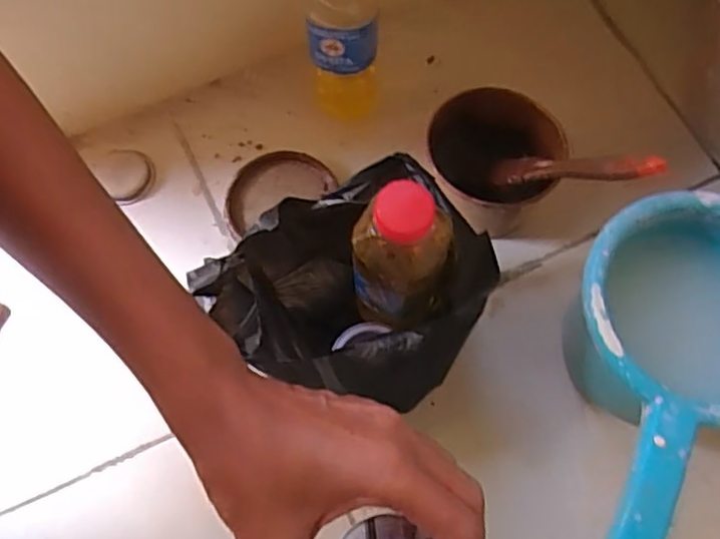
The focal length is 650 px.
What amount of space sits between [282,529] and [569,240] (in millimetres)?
366

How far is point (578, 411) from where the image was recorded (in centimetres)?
47.2

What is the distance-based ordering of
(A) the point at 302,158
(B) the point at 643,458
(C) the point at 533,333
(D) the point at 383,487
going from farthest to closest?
(A) the point at 302,158
(C) the point at 533,333
(B) the point at 643,458
(D) the point at 383,487

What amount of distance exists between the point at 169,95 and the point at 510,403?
0.38 meters

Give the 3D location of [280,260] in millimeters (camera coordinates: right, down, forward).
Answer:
(-60, -6, 490)

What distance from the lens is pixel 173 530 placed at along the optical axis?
46.3 centimetres

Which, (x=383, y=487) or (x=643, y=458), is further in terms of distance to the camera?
(x=643, y=458)

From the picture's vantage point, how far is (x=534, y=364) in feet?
1.61

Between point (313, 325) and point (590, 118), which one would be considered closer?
point (313, 325)

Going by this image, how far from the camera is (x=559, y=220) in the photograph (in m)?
0.54

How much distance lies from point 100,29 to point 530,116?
1.084 ft

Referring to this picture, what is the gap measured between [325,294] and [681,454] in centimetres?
26.9

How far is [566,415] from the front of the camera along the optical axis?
47.4 cm

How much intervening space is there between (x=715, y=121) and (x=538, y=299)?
0.22m

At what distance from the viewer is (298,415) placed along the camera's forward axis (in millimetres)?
267

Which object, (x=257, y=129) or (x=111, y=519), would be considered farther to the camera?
(x=257, y=129)

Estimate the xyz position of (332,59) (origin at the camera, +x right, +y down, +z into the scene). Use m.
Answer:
(-0.021, -0.159, 0.494)

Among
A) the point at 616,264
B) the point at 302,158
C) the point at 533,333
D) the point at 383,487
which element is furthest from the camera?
the point at 302,158

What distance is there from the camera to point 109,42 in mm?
505

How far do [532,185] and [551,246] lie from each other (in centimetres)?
7.1

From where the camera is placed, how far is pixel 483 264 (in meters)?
0.39

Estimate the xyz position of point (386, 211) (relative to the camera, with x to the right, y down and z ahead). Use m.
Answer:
(0.014, -0.030, 0.344)

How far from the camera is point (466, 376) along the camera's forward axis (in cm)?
50.2
